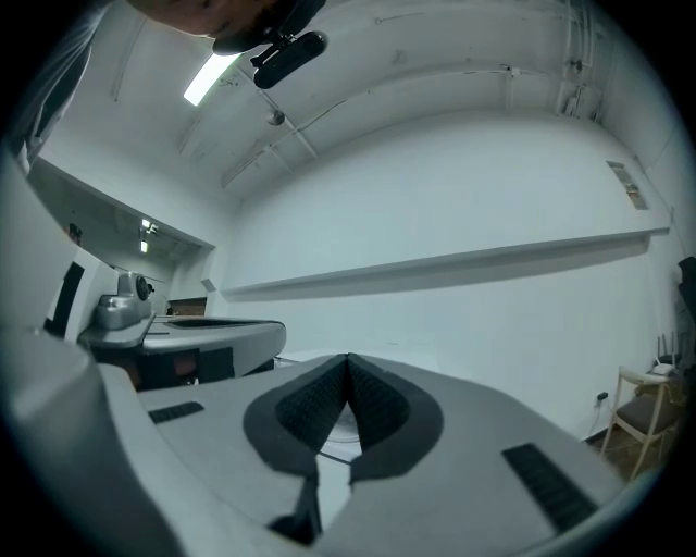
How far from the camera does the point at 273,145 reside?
1.390 m

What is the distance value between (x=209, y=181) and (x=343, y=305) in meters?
2.627

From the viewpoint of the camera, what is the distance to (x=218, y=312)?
1756 mm

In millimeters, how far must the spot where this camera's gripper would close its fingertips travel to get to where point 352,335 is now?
1001

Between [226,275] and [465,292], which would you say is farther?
[226,275]

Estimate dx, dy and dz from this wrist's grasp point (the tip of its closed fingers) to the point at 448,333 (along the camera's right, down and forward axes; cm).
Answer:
(56.3, 27.0, 69.3)

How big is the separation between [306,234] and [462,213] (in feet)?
3.701

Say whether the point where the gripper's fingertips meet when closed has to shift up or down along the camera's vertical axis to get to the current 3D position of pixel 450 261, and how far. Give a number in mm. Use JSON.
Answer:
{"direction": "up", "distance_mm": 133}

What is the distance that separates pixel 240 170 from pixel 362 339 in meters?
2.450

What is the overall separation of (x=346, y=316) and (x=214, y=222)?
2.285 metres

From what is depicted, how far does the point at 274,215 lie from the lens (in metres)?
1.634

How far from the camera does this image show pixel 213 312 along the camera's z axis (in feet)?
5.615

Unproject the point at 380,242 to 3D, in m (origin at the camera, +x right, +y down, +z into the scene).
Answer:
(0.196, -0.205, 0.990)

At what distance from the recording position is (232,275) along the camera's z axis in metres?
1.740

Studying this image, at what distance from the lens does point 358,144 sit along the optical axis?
139.4 centimetres

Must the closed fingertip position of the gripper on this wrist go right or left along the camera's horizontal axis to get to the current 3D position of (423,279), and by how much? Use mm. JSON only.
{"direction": "right", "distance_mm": 466}

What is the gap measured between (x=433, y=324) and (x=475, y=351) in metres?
0.282

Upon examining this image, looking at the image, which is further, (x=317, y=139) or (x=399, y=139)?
(x=317, y=139)

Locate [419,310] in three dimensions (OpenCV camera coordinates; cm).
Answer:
(41.7, 20.8, 91.0)

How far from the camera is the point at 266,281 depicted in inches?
54.22

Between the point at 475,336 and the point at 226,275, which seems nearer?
the point at 475,336

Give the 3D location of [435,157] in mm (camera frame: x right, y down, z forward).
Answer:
(644, -872, 973)

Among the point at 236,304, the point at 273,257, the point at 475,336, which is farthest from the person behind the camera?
the point at 236,304

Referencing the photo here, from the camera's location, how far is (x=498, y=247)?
2.190 ft

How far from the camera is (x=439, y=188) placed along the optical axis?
2.960 ft

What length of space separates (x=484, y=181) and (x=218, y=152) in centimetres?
297.1

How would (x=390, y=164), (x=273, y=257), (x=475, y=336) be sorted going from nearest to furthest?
1. (x=475, y=336)
2. (x=390, y=164)
3. (x=273, y=257)
